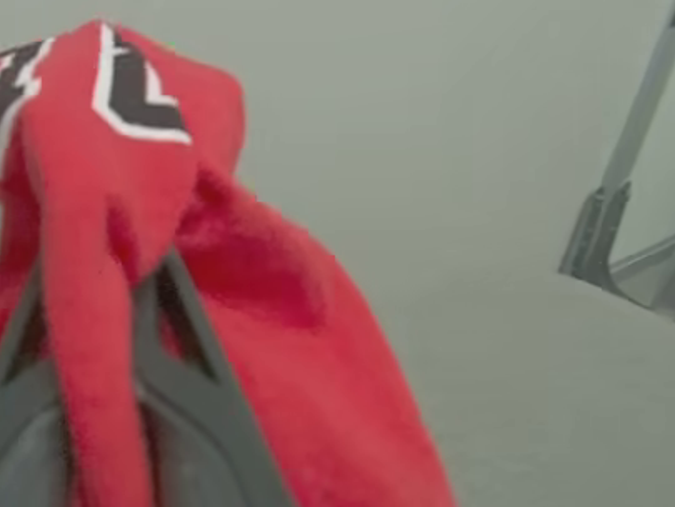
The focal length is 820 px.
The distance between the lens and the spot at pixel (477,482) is 45.1 cm.
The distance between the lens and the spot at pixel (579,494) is 47.6 cm.
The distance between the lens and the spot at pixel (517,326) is 63.3 cm.
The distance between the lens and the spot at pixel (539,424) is 52.3 cm.
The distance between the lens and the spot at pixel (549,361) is 60.1 cm.
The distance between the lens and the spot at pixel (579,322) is 63.8 cm.
